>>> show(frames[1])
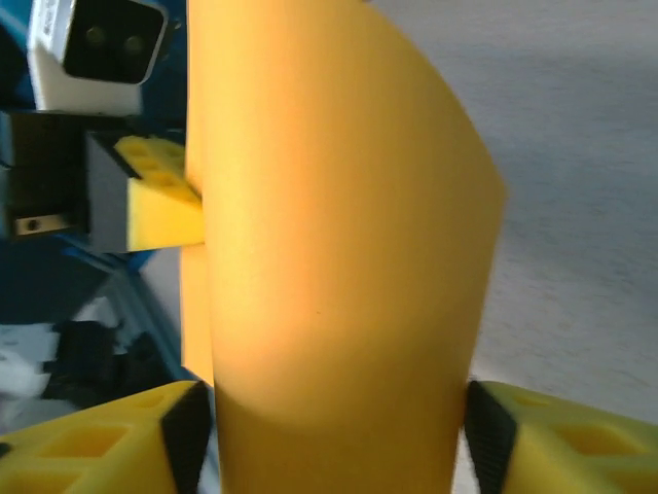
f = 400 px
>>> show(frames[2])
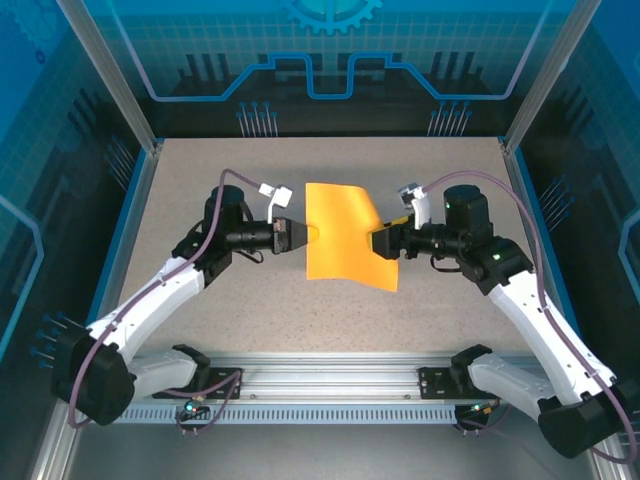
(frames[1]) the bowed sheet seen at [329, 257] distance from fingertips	39mm
